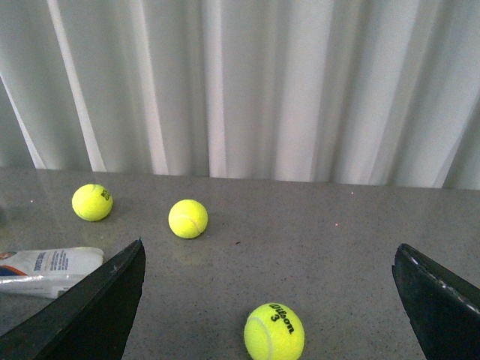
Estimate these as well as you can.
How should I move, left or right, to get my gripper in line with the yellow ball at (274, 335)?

right

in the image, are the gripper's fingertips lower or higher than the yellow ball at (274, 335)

higher

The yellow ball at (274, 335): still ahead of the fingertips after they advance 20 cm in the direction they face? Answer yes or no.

no

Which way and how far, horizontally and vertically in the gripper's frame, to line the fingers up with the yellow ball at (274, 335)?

2.8 cm to the right, 22.7 cm down

